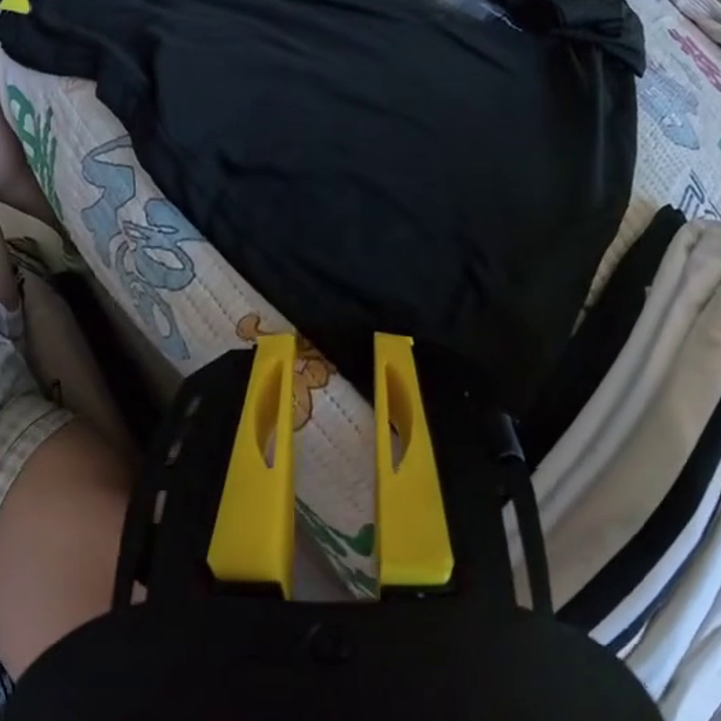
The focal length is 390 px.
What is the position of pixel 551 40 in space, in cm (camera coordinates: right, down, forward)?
(15.4, -24.5, 21.7)

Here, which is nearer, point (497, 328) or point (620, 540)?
point (620, 540)

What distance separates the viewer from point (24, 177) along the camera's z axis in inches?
13.56

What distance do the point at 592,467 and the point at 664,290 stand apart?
10.2 cm

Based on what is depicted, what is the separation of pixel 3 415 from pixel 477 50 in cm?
51.9

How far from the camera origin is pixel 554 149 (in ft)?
0.650

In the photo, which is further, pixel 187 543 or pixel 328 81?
pixel 328 81

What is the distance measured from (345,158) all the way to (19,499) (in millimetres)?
373

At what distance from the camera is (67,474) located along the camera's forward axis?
0.285m

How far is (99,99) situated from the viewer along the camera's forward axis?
169 mm

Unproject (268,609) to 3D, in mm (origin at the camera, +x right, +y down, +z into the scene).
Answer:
(-13, 36, 49)

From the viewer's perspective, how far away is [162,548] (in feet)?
0.195

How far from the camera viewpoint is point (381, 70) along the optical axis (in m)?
0.186

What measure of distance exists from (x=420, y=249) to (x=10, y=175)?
1.734 ft

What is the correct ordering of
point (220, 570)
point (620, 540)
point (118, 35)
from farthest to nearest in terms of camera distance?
1. point (118, 35)
2. point (620, 540)
3. point (220, 570)

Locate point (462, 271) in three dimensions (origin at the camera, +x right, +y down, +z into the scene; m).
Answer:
(0.048, -0.042, 0.176)

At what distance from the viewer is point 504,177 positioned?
189mm

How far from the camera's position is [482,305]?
17.4cm

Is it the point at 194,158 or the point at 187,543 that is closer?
the point at 187,543

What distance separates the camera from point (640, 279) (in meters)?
0.181

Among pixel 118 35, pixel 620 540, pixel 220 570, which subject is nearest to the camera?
pixel 220 570

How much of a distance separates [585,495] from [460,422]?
3.23 inches

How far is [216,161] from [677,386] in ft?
0.772
